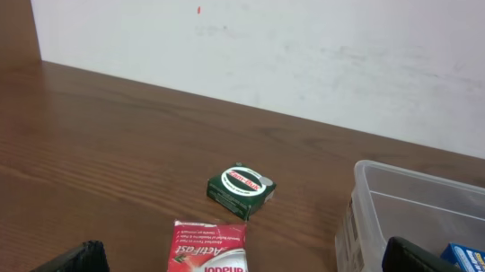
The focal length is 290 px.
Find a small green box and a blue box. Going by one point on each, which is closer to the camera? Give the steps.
Small green box: pixel (241, 189), depth ~ 34.3 cm
Blue box: pixel (479, 262), depth ~ 29.5 cm
Comparison: 29.5 < 34.3
Answer: blue box
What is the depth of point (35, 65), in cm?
63.2
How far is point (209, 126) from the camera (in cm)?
52.2
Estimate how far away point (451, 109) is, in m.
0.55
